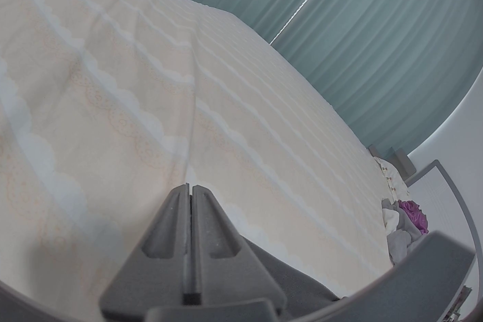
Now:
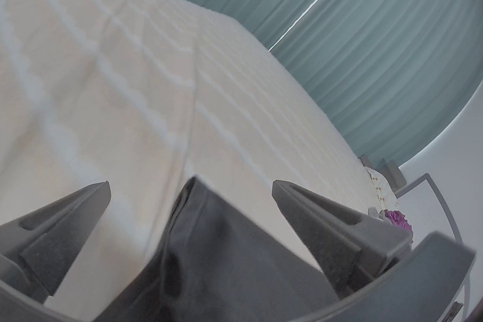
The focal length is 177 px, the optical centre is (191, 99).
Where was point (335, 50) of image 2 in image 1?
[337, 40]
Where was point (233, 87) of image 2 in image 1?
[237, 82]
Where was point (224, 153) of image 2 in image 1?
[231, 156]
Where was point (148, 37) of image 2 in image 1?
[141, 33]
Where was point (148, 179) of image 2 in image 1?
[142, 194]
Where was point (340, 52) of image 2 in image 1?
[343, 42]
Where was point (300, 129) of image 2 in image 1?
[309, 122]
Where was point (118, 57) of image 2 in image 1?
[106, 55]
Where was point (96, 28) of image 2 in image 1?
[83, 25]
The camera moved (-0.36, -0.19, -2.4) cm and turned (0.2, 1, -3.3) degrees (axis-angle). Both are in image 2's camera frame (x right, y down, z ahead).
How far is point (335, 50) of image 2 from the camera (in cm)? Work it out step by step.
In image 1: (337, 40)
Lens distortion: too large to triangulate
Depth by eye: about 110.8 cm
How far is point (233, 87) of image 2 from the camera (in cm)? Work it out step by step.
In image 1: (237, 82)
Lens distortion: small
Corrected for the turn = (237, 82) rotated by (-0.2, -1, 3.3) degrees = (235, 85)
Shift in x = 235 - 233 = 2 px, too small to triangulate
Depth by eye: about 31.8 cm
